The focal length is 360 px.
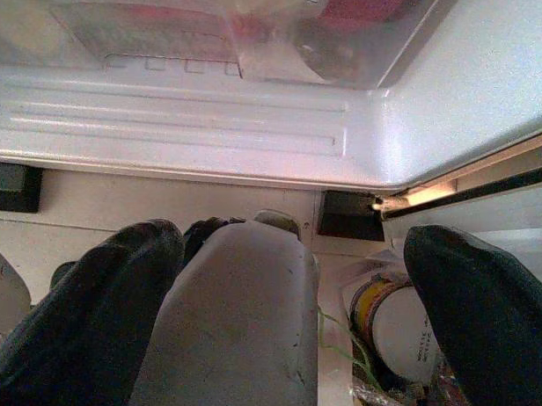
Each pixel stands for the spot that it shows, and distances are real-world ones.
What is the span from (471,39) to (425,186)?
0.441 feet

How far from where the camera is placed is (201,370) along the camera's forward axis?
9.4 centimetres

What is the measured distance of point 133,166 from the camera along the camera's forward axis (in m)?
0.41

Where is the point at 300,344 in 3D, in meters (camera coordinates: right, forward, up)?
(0.010, 0.121, -0.048)

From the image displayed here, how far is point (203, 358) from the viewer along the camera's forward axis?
0.319ft

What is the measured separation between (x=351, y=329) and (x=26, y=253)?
1.619 ft

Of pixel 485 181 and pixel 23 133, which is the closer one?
pixel 485 181

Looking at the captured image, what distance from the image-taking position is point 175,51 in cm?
38.8

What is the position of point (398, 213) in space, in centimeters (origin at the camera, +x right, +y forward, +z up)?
(14.5, 40.7, -1.1)

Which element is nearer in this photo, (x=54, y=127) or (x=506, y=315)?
(x=506, y=315)

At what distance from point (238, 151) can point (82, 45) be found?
0.681 ft

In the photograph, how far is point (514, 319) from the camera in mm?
65

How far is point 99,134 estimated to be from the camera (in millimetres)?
416

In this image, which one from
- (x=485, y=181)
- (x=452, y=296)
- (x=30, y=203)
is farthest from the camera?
(x=30, y=203)

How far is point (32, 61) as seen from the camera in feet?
1.34

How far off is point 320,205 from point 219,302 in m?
0.40

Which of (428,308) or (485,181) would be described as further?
(485,181)

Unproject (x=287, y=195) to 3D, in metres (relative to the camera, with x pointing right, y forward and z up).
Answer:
(0.023, 0.514, 0.011)

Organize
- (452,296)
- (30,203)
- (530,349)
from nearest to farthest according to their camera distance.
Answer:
(530,349)
(452,296)
(30,203)

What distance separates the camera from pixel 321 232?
50.6 centimetres

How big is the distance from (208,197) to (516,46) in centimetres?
39.5

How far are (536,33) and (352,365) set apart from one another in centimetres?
43.0

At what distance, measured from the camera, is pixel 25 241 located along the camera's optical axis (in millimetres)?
545
